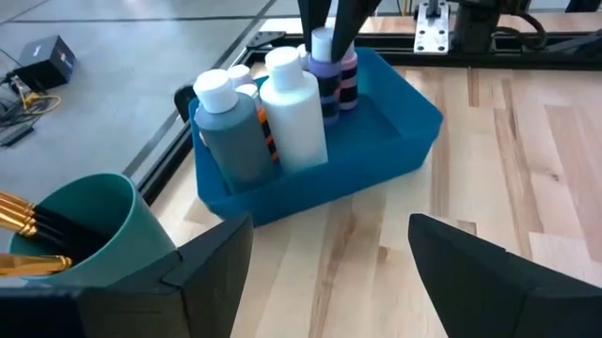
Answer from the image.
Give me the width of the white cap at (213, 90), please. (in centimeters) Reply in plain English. To grasp the white cap at (213, 90), the gripper must open about 2.6 centimeters.
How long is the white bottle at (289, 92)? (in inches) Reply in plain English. The object referred to as the white bottle at (289, 92) is roughly 4.4 inches long.
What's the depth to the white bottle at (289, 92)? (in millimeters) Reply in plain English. Relative to the camera, the white bottle at (289, 92) sits at a depth of 241 millimeters.
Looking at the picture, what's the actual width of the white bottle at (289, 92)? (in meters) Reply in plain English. The true width of the white bottle at (289, 92) is 0.045 meters.
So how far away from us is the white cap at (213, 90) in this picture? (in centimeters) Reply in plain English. The distance between the lens and the white cap at (213, 90) is 21.8 centimeters.
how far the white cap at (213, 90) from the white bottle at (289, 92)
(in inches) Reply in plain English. distance from the white cap at (213, 90) to the white bottle at (289, 92) is roughly 2.3 inches
